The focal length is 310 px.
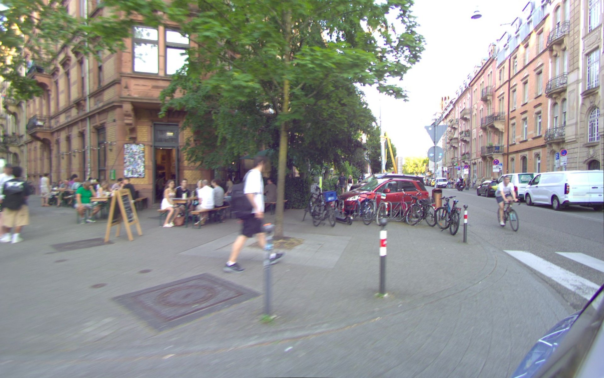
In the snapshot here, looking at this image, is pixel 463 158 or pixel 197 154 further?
pixel 463 158

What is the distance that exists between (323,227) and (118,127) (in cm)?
1012

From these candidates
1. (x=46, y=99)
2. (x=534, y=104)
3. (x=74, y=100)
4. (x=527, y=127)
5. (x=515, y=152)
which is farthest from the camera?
(x=515, y=152)

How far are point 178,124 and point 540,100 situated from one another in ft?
95.8

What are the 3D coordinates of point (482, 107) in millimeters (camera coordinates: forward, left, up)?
(44002, -25980, 10520)

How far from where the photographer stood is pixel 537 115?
27.1 m

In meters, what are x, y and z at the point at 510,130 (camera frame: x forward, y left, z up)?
(33.13, -22.51, 5.62)

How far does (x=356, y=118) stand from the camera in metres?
8.64

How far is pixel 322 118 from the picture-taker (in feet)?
30.3

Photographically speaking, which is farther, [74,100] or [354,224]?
[74,100]

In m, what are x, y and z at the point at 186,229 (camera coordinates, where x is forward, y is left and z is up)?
(8.25, 2.95, -1.13)

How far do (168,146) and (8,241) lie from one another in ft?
25.3

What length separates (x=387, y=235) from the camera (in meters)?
8.05

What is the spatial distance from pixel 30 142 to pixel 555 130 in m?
42.9

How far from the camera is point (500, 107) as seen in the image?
36171 mm

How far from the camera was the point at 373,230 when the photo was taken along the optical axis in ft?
28.8

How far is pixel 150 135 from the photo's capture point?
13742mm

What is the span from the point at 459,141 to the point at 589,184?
47.5 meters

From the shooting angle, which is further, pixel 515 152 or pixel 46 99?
pixel 515 152

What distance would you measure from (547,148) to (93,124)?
105 ft

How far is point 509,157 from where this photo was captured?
109 ft

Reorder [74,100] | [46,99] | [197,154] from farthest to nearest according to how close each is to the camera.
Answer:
[46,99] → [74,100] → [197,154]

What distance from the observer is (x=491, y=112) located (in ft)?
129
